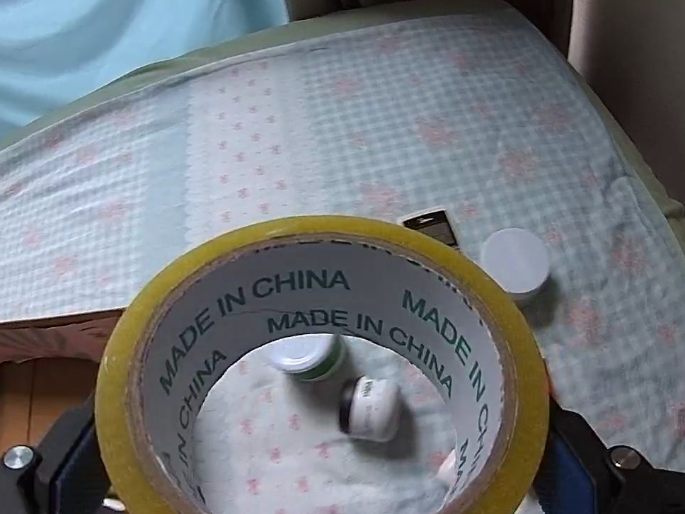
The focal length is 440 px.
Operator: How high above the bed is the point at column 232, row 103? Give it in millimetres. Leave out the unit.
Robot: 0
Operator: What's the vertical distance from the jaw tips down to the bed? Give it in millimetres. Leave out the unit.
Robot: 271
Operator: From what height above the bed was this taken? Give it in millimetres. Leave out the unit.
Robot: 399
